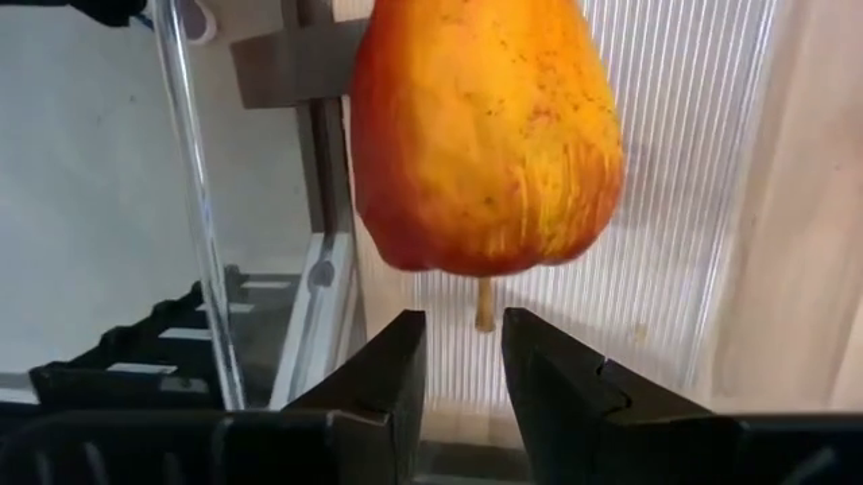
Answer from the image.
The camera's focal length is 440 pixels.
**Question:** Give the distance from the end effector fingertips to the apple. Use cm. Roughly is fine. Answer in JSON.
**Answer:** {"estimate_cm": 5}

